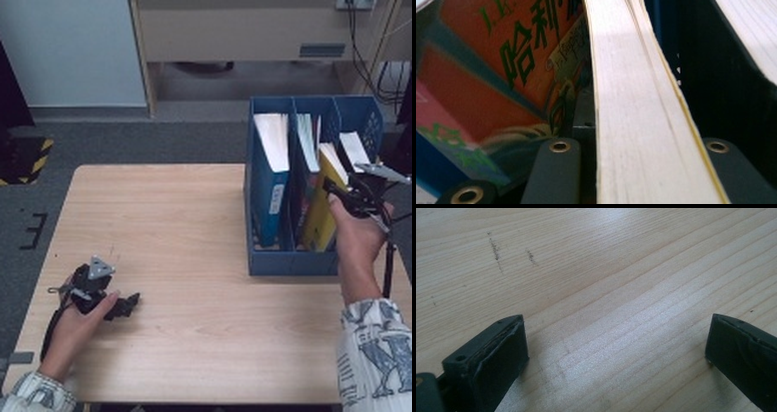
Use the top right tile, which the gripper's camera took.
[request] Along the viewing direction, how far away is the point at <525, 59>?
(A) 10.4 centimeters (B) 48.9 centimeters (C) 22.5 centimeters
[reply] (A)
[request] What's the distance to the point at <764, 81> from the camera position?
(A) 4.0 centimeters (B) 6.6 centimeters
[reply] (B)
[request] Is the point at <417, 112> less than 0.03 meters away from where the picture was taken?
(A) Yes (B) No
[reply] (B)
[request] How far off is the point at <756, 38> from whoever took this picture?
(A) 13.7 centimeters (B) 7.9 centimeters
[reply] (B)
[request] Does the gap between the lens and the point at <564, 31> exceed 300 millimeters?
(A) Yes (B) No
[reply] (B)
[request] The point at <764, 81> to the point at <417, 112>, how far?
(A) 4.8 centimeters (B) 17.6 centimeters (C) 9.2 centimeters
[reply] (C)
